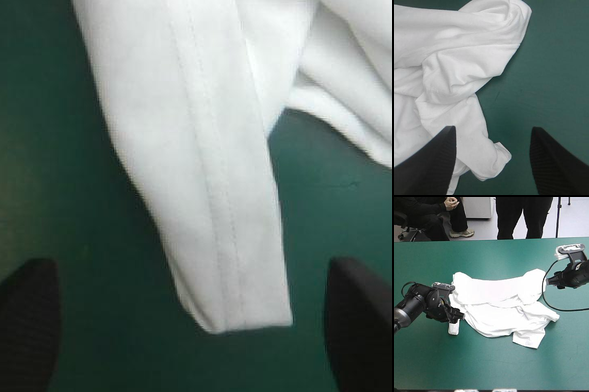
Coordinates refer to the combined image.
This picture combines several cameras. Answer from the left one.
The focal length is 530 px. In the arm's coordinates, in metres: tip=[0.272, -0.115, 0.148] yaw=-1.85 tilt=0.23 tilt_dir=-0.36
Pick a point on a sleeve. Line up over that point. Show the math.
Sleeve: pixel (221, 236)
Spot straight below the gripper: (192, 238)
Gap right in the image ≈ 0.009 m
Gap up in the image ≈ -0.002 m
Image right, in the arm's axes = (cos(yaw), sin(yaw)) = (cos(-1.85), sin(-1.85)) = (-0.276, -0.961)
Image up, in the arm's axes = (-sin(yaw), cos(yaw)) = (0.961, -0.276)
Move = gap right · image right + gap up · image up = 0.009 · (-0.276, -0.961) + (-0.002) · (0.961, -0.276) = (-0.004, -0.008) m
Goal = tip + move = (0.272, -0.115) + (-0.004, -0.008) = (0.268, -0.123) m
Distance to move = √((-0.004)² + (-0.008)²) = 0.009 m
Lined up already (within 0.02 m)? 0.009 < 0.02, so yes
